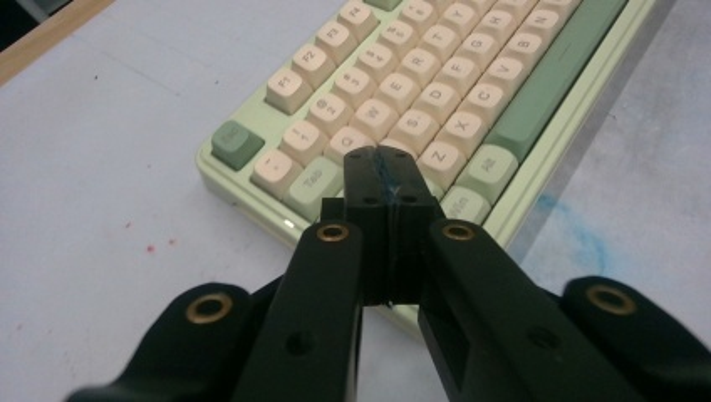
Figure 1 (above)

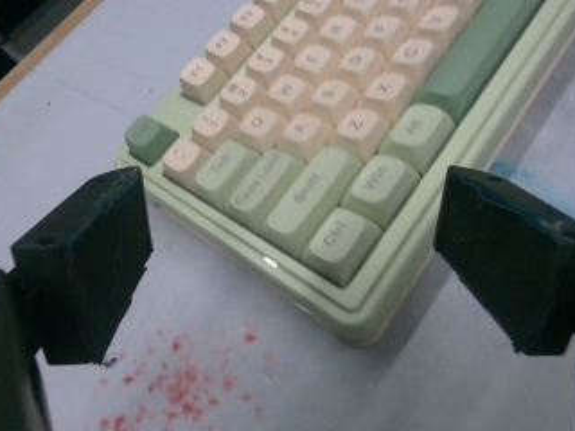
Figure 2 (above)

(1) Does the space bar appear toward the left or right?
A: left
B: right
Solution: B
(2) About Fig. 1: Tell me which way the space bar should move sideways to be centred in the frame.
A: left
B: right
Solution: A
